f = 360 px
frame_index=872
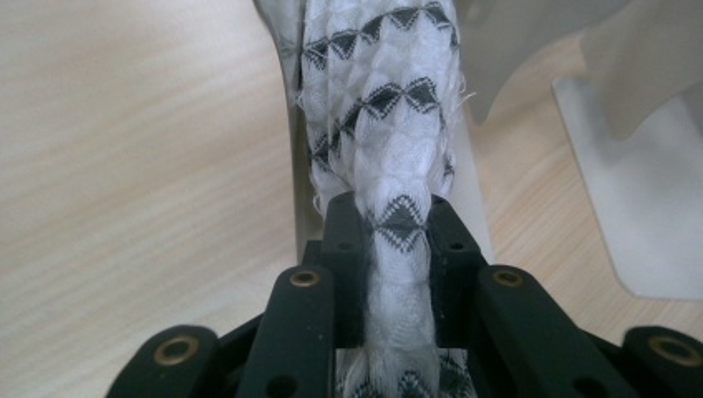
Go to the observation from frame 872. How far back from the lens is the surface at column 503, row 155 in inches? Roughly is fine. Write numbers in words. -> seven inches
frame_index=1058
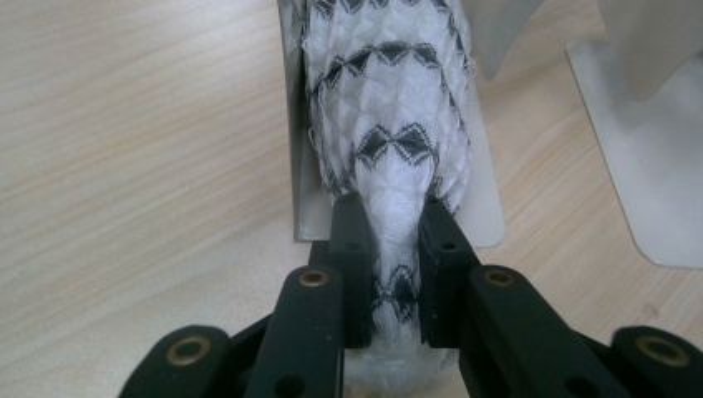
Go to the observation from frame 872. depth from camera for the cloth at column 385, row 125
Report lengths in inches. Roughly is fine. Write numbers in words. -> four inches
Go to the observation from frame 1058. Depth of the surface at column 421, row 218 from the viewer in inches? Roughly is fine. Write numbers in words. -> three inches
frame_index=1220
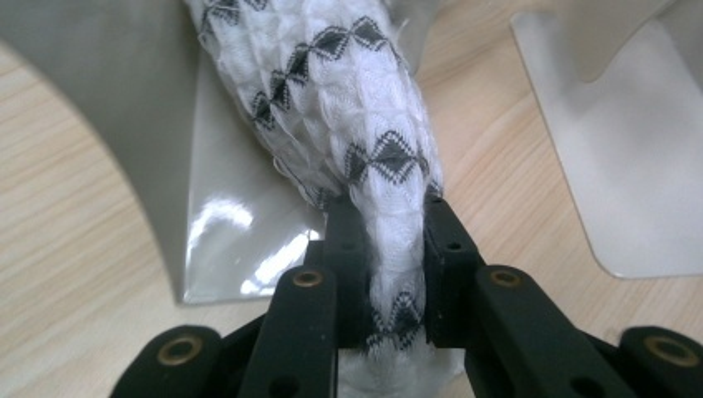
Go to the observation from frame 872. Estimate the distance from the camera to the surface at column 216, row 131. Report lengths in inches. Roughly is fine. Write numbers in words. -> seven inches
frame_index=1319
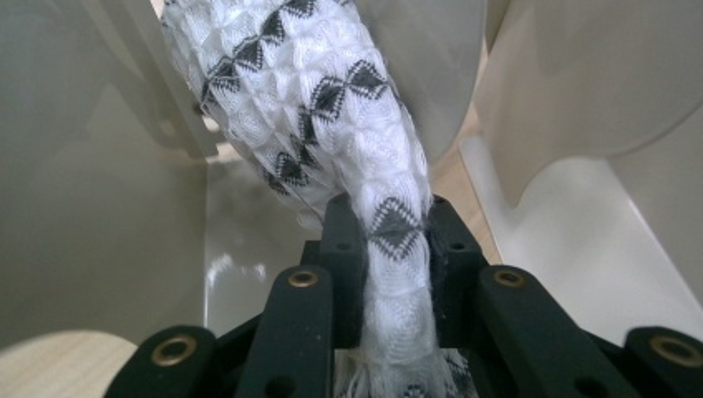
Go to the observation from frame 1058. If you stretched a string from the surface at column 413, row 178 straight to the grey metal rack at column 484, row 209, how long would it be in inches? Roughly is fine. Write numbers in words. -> three inches
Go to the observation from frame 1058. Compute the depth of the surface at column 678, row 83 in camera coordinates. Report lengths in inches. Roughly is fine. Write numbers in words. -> eight inches
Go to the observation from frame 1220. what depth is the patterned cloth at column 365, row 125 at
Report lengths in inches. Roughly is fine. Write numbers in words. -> three inches
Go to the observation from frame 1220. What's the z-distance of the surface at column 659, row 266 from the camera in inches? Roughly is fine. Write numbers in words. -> five inches
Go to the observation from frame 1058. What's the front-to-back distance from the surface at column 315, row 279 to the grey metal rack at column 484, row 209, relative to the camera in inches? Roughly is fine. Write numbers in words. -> three inches
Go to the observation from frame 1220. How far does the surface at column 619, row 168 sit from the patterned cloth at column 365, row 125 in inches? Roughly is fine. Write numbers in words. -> five inches
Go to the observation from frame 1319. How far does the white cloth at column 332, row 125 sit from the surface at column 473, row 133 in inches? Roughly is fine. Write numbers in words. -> six inches
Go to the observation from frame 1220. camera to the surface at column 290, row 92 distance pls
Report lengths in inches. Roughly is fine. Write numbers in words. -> four inches
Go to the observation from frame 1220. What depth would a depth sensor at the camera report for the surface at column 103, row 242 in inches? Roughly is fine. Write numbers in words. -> four inches
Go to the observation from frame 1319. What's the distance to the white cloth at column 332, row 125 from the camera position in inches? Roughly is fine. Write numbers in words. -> three inches
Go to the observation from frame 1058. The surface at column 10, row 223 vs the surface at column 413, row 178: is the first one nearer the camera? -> nope
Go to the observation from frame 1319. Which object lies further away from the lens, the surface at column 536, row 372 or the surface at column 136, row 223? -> the surface at column 136, row 223
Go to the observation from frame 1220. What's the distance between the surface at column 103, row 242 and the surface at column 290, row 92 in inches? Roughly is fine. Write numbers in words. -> three inches
